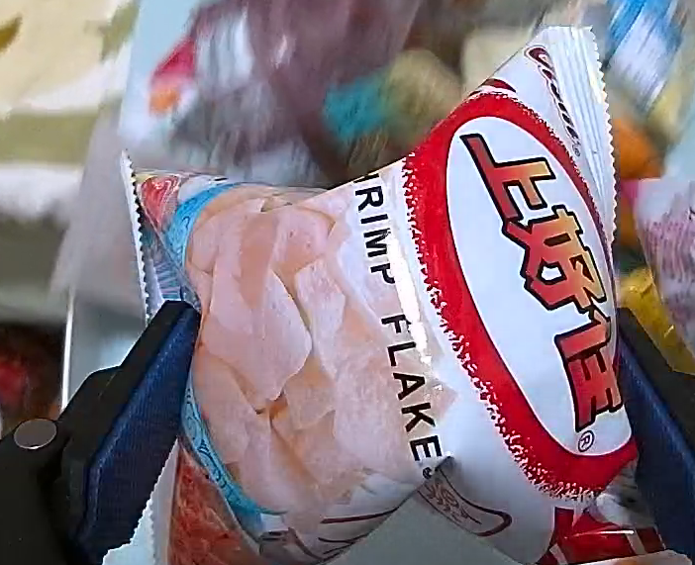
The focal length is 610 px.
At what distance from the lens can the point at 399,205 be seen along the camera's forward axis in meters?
0.092

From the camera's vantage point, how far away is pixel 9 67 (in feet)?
1.760

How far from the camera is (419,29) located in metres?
0.208

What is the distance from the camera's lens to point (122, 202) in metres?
0.235

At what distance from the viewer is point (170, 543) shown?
0.111 metres

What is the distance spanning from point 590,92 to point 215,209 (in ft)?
0.262

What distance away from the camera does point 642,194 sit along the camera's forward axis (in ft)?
0.609

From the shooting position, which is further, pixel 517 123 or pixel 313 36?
pixel 313 36

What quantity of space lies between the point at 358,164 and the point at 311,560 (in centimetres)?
14.4

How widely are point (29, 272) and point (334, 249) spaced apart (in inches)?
24.16

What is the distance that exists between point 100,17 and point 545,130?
24.83 inches

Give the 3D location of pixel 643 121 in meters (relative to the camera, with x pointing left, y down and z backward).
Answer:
(-0.149, -0.077, -0.274)

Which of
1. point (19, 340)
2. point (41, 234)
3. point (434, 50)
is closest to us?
point (434, 50)

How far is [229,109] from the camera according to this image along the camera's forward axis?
0.211 meters

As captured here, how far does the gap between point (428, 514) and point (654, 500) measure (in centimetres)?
17.0

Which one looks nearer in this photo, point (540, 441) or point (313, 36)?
point (540, 441)

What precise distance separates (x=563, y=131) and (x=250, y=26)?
5.41 inches

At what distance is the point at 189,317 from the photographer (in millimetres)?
112

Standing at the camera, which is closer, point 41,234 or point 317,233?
point 317,233

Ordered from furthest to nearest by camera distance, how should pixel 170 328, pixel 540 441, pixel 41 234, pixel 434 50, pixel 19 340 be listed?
pixel 19 340 > pixel 41 234 > pixel 434 50 > pixel 170 328 > pixel 540 441

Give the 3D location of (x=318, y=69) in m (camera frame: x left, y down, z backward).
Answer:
(0.010, -0.071, -0.196)

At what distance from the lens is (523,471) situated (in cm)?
8.5

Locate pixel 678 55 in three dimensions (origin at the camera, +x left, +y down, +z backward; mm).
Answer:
(-181, -117, -280)
